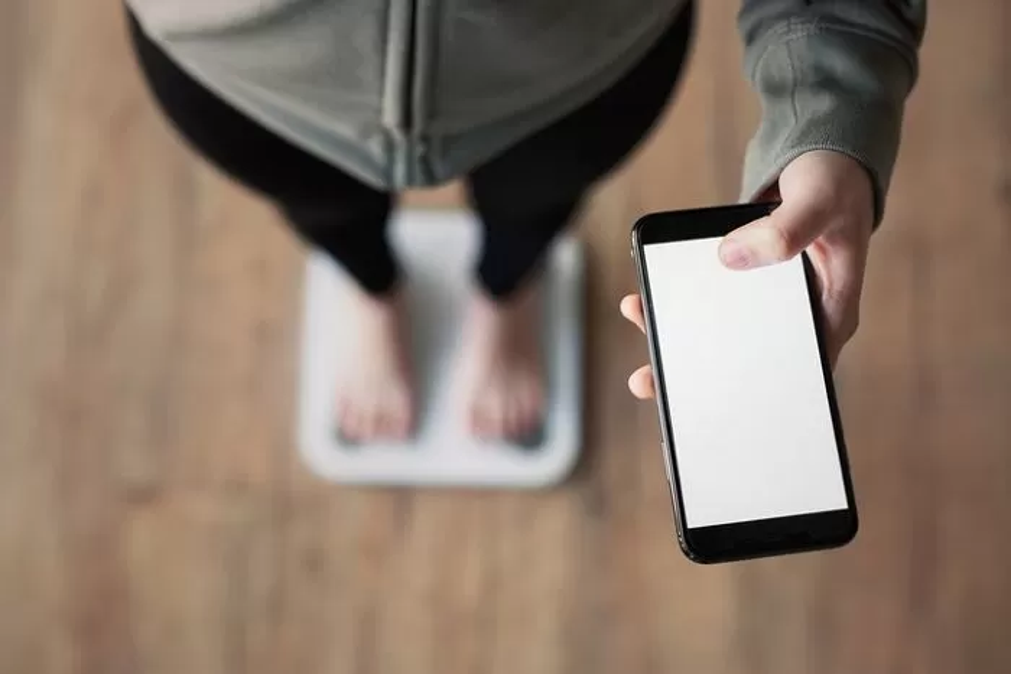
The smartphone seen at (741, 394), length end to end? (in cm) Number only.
14
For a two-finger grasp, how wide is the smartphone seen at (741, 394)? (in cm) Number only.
7
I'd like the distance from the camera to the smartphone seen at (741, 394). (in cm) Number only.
67
